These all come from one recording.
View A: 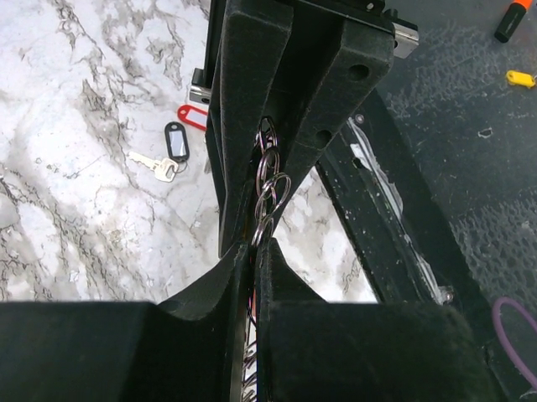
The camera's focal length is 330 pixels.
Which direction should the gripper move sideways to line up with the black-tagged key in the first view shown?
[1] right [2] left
2
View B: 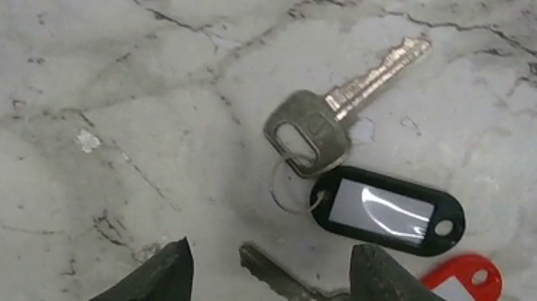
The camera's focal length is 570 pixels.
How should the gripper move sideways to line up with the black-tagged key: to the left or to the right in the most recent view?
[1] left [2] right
2
